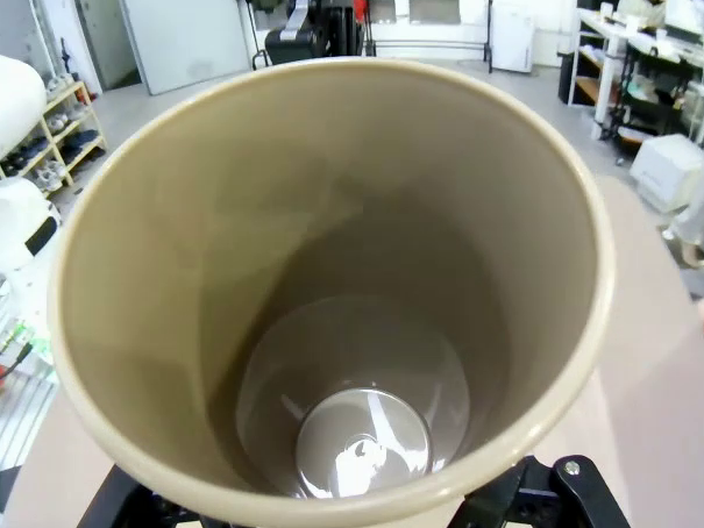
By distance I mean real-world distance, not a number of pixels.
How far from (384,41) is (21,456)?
11.803 feet

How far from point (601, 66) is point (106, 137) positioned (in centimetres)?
359.7

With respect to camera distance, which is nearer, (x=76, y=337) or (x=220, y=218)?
(x=76, y=337)

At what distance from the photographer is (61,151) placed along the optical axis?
244.2 cm

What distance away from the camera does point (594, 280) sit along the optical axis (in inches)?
2.72

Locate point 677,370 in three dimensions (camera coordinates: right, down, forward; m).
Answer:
(0.273, 0.086, 0.271)

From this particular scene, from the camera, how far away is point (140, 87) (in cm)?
381.0

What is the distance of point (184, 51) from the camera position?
3243 mm

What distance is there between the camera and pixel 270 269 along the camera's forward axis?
144 mm

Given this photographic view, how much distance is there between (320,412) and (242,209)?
88 millimetres

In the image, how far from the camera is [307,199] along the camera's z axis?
136mm

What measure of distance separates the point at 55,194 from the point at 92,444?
287.8 cm

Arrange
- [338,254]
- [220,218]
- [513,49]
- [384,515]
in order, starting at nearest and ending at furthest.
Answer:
[384,515], [220,218], [338,254], [513,49]

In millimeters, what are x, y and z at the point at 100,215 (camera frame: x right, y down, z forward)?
(-61, -12, 90)

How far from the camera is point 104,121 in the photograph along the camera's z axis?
10.611 feet

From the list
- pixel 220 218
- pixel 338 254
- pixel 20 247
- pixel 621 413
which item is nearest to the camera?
pixel 220 218

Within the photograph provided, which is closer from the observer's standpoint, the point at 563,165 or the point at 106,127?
the point at 563,165

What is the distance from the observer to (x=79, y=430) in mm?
285

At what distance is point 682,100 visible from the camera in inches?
67.40

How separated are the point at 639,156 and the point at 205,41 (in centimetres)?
338.7

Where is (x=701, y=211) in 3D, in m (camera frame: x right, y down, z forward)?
(1.474, -0.239, 1.338)

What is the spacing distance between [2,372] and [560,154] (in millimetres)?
672

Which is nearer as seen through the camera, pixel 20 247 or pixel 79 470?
pixel 79 470
